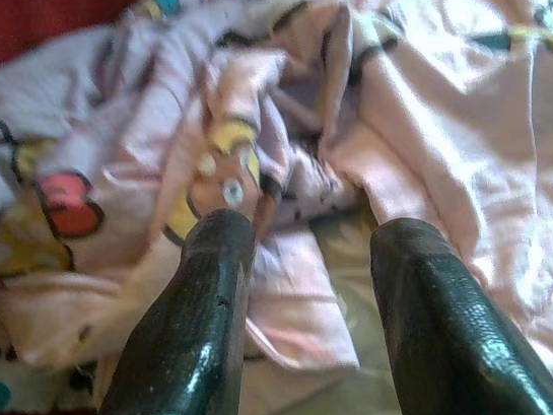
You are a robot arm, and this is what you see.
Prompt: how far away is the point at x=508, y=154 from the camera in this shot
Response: 0.303 metres

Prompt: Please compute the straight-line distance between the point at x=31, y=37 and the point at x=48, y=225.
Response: 0.189 metres

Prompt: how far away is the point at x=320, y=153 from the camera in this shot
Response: 0.300 metres

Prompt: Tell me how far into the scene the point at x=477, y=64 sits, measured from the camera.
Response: 0.311 metres

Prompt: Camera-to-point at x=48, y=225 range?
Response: 0.213 metres

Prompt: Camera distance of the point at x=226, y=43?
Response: 0.304 metres

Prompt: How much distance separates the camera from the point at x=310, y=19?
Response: 0.283 metres

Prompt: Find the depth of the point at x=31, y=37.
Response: 0.316 metres

